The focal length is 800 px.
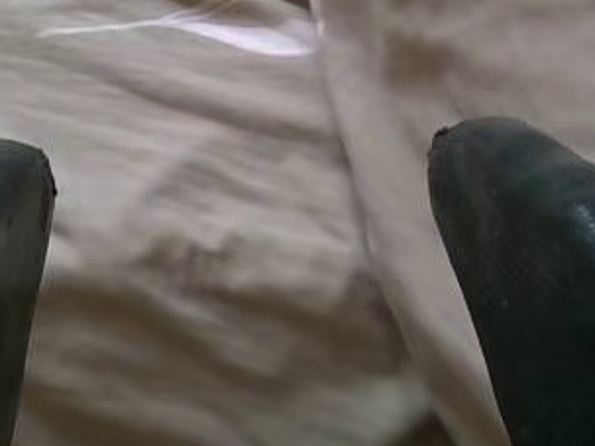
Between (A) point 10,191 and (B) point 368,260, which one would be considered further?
(B) point 368,260

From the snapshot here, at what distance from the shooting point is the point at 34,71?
335 millimetres

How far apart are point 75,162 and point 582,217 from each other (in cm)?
27.4

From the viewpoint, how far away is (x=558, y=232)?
7.4cm

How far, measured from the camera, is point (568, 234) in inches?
2.88

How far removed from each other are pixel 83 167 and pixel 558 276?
0.270 metres

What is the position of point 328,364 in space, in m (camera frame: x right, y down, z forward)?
(0.011, 0.053, 0.308)

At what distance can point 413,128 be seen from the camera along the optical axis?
0.261 metres

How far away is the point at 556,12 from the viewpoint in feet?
0.700

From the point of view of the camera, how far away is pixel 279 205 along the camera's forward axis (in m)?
0.309

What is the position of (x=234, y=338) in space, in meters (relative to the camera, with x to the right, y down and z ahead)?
(-0.025, 0.044, 0.309)

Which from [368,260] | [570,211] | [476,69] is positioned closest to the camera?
[570,211]

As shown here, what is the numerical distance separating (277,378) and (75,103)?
0.467ft

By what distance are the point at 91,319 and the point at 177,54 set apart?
11.7cm

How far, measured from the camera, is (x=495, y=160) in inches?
3.55

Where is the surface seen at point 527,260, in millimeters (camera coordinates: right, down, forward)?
(23, 4, 81)

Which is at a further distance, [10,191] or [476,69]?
[476,69]

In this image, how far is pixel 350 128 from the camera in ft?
0.945

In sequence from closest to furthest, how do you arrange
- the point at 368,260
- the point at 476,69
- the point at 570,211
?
the point at 570,211 < the point at 476,69 < the point at 368,260

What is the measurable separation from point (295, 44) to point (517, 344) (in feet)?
0.847

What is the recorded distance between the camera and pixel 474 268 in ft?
0.319

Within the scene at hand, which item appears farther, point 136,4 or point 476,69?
point 136,4

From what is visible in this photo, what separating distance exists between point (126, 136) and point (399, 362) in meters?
0.141
